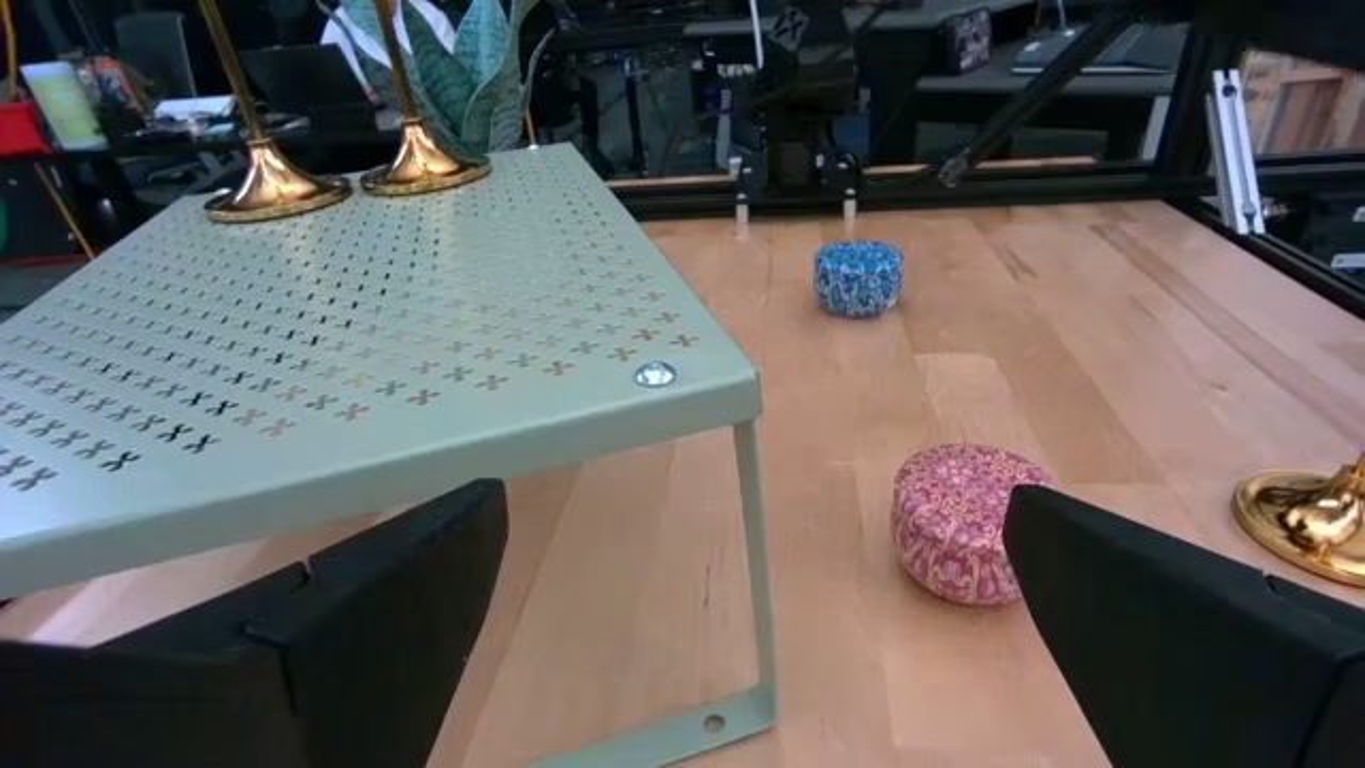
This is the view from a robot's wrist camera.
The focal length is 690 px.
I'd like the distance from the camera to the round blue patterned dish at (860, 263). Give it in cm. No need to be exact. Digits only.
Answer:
49
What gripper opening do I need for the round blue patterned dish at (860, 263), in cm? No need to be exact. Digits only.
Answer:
6
